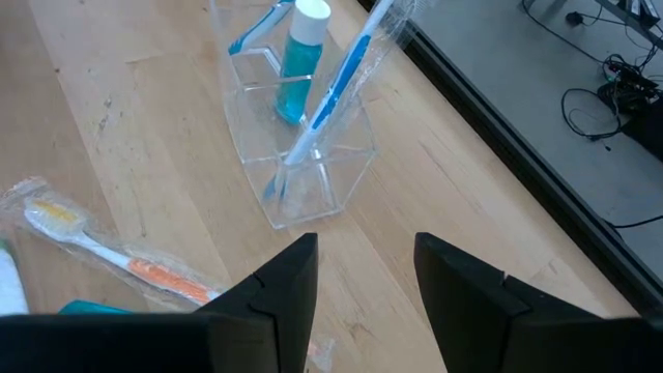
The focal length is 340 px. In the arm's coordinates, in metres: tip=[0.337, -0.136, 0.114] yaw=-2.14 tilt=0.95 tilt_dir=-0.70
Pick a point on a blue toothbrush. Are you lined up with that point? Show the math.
Blue toothbrush: at (337, 89)
Spot straight below the gripper: (318, 320)
Gap right in the picture ~ -0.002 m
Gap up in the picture ~ 0.111 m
Picture right, in the arm's axes = (cos(yaw), sin(yaw)) = (cos(-2.14), sin(-2.14)) = (-0.539, -0.842)
Picture up, in the arm's axes = (-sin(yaw), cos(yaw)) = (0.842, -0.539)
Move = gap right * picture right + gap up * picture up = -0.002 * (-0.539, -0.842) + 0.111 * (0.842, -0.539) = (0.095, -0.058) m
Goal = tip + move = (0.337, -0.136) + (0.095, -0.058) = (0.432, -0.194) m
Distance to move = sqrt(0.095**2 + (-0.058)**2) = 0.111 m
Lined up (within 0.02 m)? 0.111 >= 0.02, so no
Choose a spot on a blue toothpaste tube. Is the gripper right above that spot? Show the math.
Blue toothpaste tube: at (300, 67)
Spot straight below the gripper: (318, 320)
Gap right in the picture ~ -0.024 m
Gap up in the picture ~ 0.146 m
Picture right, in the arm's axes = (cos(yaw), sin(yaw)) = (cos(-2.14), sin(-2.14)) = (-0.539, -0.842)
Picture up, in the arm's axes = (-sin(yaw), cos(yaw)) = (0.842, -0.539)
Move = gap right * picture right + gap up * picture up = -0.024 * (-0.539, -0.842) + 0.146 * (0.842, -0.539) = (0.136, -0.058) m
Goal = tip + move = (0.337, -0.136) + (0.136, -0.058) = (0.473, -0.194) m
Distance to move = sqrt(0.136**2 + (-0.058)**2) = 0.148 m
Lined up (within 0.02 m)? 0.148 >= 0.02, so no
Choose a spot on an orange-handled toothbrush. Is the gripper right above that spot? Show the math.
Orange-handled toothbrush: at (114, 249)
Spot straight below the gripper: (318, 320)
Gap right in the picture ~ -0.125 m
Gap up in the picture ~ 0.034 m
Picture right, in the arm's axes = (cos(yaw), sin(yaw)) = (cos(-2.14), sin(-2.14)) = (-0.539, -0.842)
Picture up, in the arm's axes = (-sin(yaw), cos(yaw)) = (0.842, -0.539)
Move = gap right * picture right + gap up * picture up = -0.125 * (-0.539, -0.842) + 0.034 * (0.842, -0.539) = (0.096, 0.087) m
Goal = tip + move = (0.337, -0.136) + (0.096, 0.087) = (0.433, -0.049) m
Distance to move = sqrt(0.096**2 + 0.087**2) = 0.130 m
Lined up (within 0.02 m)? 0.130 >= 0.02, so no
